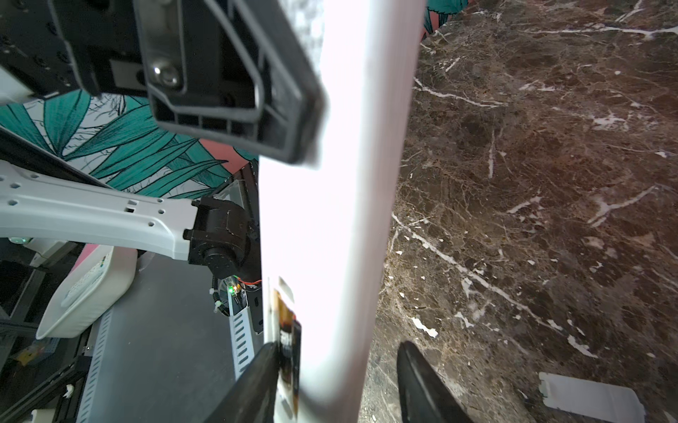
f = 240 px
The segment joining the surface at (391,391) and the surface at (212,244) has a length of 26.7 centimetres.
The distance from the camera to the surface at (212,244) is 30.2 centimetres.
Straight-line distance, the surface at (525,46) to the surface at (606,42): 9.9 centimetres.
